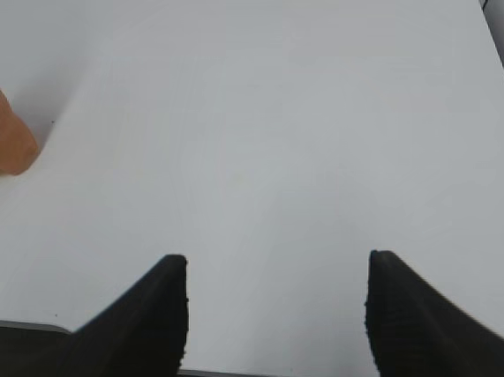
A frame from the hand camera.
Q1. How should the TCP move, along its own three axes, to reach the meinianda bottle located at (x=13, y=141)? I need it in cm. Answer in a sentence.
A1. Move 24.2 centimetres to the left, 4.9 centimetres down and 29.6 centimetres forward.

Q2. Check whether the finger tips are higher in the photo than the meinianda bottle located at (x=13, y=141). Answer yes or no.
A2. No.

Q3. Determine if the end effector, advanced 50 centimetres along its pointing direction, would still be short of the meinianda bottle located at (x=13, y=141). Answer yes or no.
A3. No

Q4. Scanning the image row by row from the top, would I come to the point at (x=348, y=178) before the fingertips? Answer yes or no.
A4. Yes.

